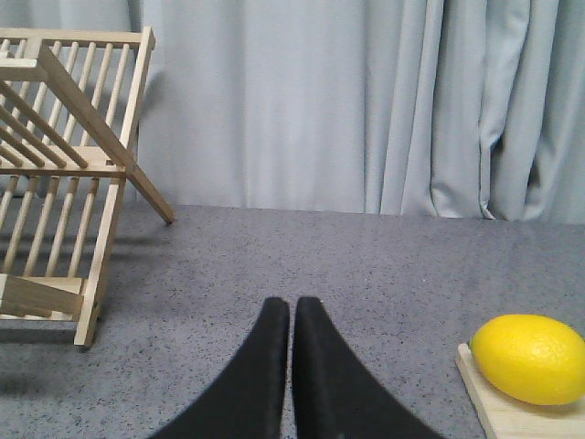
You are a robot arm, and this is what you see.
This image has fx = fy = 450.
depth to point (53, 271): 18 in
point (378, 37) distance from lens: 26 in
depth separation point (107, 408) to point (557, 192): 14 in
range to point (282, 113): 27 in
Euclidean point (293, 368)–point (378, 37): 25 in
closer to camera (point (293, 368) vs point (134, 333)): Point (293, 368)
